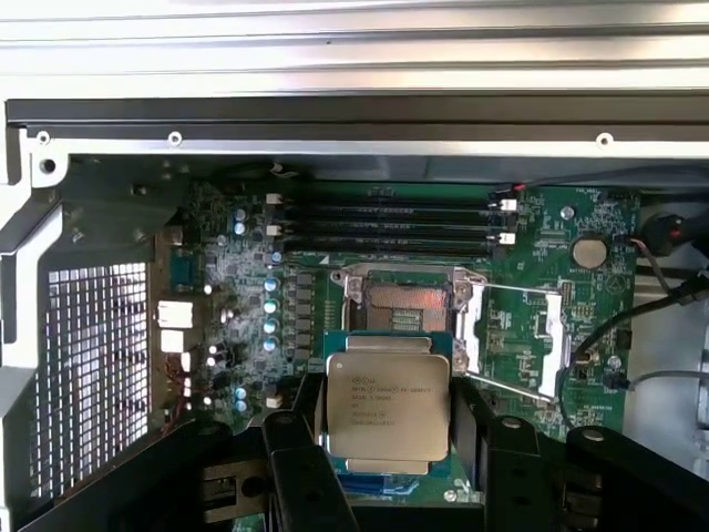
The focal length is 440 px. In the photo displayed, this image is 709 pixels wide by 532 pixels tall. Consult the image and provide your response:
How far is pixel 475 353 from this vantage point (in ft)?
0.911

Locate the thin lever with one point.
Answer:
(521,290)

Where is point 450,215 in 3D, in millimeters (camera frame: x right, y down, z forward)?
(63, -36, 284)

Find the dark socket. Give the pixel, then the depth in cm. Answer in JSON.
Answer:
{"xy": [401, 305], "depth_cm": 28.8}

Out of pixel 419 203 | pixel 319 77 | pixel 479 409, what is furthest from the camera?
pixel 419 203

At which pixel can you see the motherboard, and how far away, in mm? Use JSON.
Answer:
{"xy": [554, 255], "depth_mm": 279}

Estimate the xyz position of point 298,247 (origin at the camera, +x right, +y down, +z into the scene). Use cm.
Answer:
(-3.8, -1.6, 29.7)

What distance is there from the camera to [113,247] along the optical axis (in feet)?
0.740

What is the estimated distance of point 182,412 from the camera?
0.307m

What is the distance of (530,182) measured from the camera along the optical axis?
10.36 inches

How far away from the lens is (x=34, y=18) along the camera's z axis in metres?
0.146

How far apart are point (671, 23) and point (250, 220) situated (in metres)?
0.244

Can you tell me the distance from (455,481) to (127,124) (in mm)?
286

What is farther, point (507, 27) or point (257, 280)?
point (257, 280)

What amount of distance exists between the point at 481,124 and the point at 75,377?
0.693 feet

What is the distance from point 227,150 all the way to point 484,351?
215 mm

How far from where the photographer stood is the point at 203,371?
313mm

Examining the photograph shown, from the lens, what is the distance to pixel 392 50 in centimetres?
13.4

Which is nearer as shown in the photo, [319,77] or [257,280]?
[319,77]

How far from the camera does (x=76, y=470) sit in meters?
0.212
